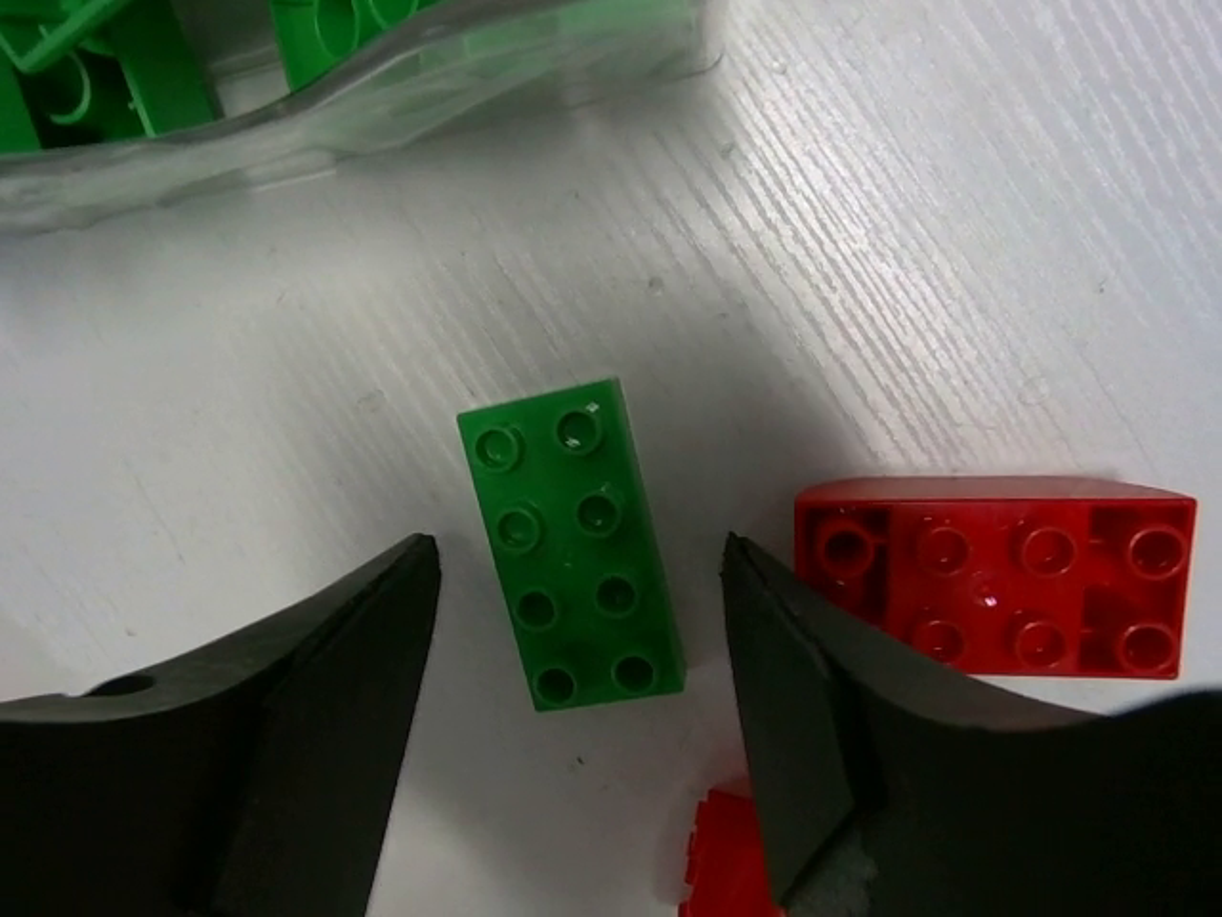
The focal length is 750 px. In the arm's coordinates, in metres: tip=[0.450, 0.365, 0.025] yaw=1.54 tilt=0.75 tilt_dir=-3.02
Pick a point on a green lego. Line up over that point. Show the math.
Green lego: at (575, 545)
Going straight down, the gripper lands at: (580, 553)
Gap right in the image ~ 0.000 m
Gap up in the image ~ 0.004 m
Image right, in the arm's axes = (cos(yaw), sin(yaw)) = (cos(1.54), sin(1.54)) = (0.031, 1.000)
Image up, in the arm's axes = (-sin(yaw), cos(yaw)) = (-1.000, 0.031)
Move = gap right * image right + gap up * image up = 0.000 * (0.031, 1.000) + 0.004 * (-1.000, 0.031) = (-0.004, 0.000) m
Goal = tip + move = (0.450, 0.365) + (-0.004, 0.000) = (0.446, 0.365) m
Distance to move = sqrt((-0.004)**2 + 0.000**2) = 0.004 m
Lined up before the move (within 0.02 m)? 0.004 < 0.02, so yes
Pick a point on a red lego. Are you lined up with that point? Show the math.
Red lego: at (993, 574)
Going straight down, the gripper lands at: (580, 553)
Gap right in the image ~ 0.072 m
Gap up in the image ~ 0.004 m
Image right, in the arm's axes = (cos(yaw), sin(yaw)) = (cos(1.54), sin(1.54)) = (0.031, 1.000)
Image up, in the arm's axes = (-sin(yaw), cos(yaw)) = (-1.000, 0.031)
Move = gap right * image right + gap up * image up = 0.072 * (0.031, 1.000) + 0.004 * (-1.000, 0.031) = (-0.002, 0.072) m
Goal = tip + move = (0.450, 0.365) + (-0.002, 0.072) = (0.448, 0.437) m
Distance to move = sqrt((-0.002)**2 + 0.072**2) = 0.072 m
Lined up (within 0.02 m)? 0.072 >= 0.02, so no
